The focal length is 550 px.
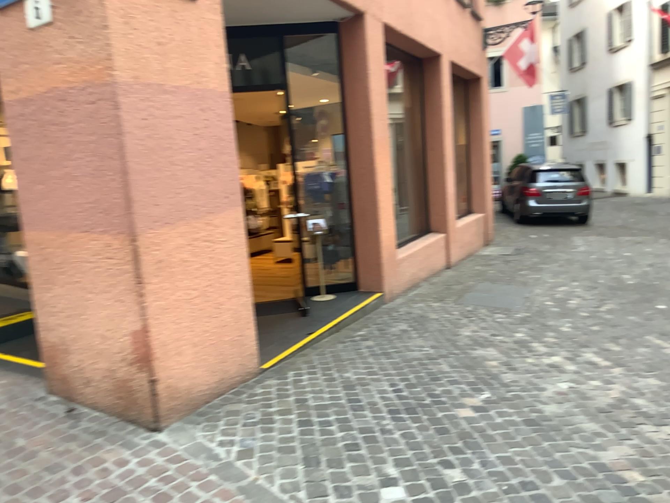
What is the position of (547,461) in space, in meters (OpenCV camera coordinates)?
(1.03, 0.99, 2.62)

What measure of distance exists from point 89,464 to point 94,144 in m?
1.59

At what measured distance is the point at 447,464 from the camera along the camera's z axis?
2.59m

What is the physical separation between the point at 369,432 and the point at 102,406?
155 cm

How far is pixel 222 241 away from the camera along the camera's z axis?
3523 mm

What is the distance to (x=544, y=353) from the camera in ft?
14.1

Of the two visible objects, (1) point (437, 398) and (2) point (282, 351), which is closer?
(1) point (437, 398)

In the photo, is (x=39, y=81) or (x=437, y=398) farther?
(x=437, y=398)

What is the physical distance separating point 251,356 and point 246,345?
10 cm

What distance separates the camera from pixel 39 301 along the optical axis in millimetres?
3379

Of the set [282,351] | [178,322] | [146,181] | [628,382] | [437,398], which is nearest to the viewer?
[146,181]

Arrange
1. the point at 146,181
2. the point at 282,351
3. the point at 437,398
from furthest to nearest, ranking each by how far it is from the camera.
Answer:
the point at 282,351
the point at 437,398
the point at 146,181

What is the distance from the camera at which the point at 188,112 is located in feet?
10.6

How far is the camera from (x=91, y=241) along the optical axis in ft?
9.90

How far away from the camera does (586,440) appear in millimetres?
2852

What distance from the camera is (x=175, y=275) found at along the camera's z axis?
10.3 ft

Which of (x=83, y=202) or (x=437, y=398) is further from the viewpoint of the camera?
(x=437, y=398)

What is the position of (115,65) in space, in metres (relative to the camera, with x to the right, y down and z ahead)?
(-1.07, -0.93, 2.76)

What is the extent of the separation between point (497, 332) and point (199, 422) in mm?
2861

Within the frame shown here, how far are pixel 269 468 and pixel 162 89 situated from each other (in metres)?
2.05

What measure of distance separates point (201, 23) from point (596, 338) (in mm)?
3974

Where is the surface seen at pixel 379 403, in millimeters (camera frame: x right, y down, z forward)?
(298, 900, 3289)

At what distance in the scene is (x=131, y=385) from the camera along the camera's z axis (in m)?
3.02
